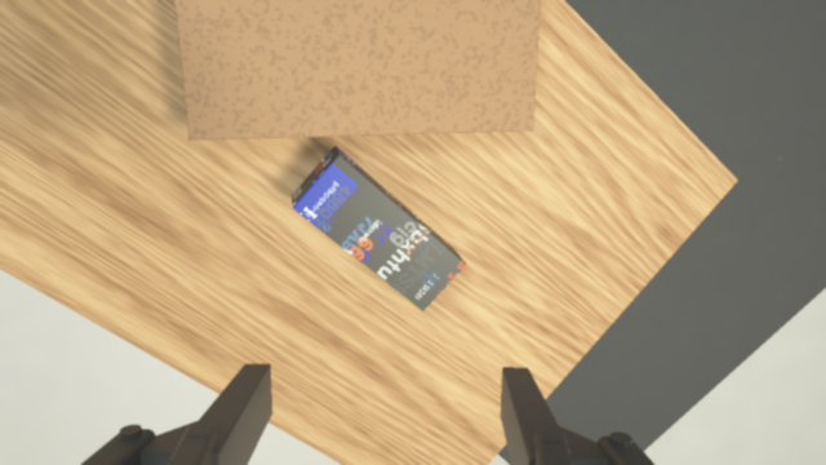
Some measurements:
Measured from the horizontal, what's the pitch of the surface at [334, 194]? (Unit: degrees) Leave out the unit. 0
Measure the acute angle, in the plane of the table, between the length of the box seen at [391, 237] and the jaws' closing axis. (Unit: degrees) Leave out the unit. 43
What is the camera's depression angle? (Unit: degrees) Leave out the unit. 70
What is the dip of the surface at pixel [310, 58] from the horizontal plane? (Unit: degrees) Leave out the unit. 0
